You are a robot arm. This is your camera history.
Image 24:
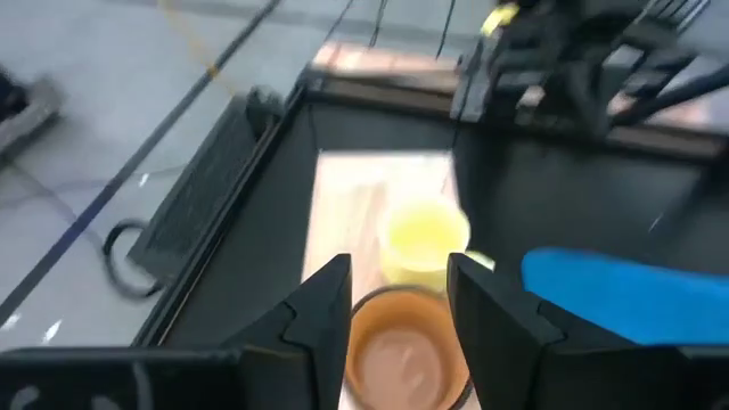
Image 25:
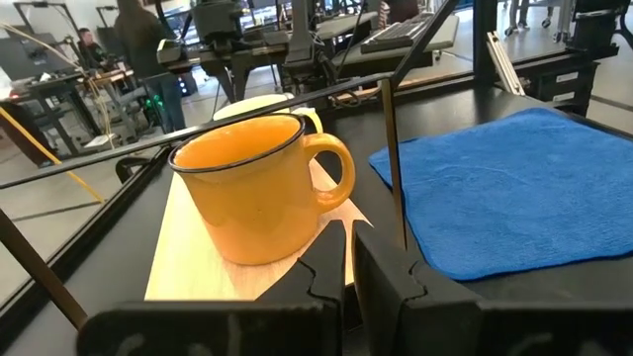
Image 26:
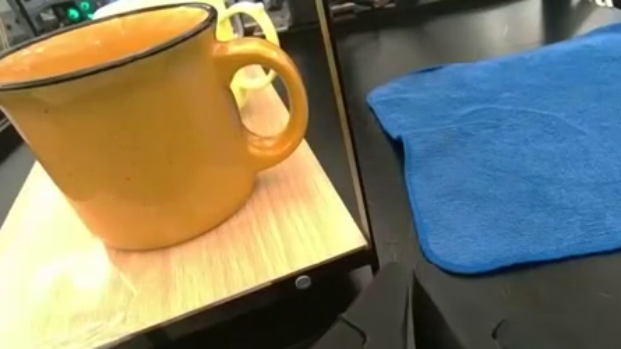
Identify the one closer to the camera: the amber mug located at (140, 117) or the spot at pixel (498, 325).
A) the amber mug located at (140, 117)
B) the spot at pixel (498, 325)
B) the spot at pixel (498, 325)
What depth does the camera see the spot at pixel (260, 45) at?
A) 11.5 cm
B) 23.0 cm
B) 23.0 cm
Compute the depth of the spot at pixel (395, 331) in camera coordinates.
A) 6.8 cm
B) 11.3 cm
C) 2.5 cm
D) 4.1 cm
A) 6.8 cm
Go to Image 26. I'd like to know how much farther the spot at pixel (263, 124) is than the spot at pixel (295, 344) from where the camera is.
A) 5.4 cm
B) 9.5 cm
B) 9.5 cm
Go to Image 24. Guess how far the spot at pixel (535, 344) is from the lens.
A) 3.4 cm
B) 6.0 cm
B) 6.0 cm
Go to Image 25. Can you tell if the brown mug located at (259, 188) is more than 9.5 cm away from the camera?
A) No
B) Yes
B) Yes
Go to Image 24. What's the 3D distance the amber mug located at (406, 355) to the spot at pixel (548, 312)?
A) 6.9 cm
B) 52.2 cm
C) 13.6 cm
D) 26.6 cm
D) 26.6 cm
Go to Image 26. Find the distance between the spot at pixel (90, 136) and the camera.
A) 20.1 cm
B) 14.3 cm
A) 20.1 cm
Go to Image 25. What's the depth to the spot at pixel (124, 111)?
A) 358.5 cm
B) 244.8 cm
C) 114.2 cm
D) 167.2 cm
A) 358.5 cm
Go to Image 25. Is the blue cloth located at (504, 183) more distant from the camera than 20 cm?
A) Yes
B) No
A) Yes
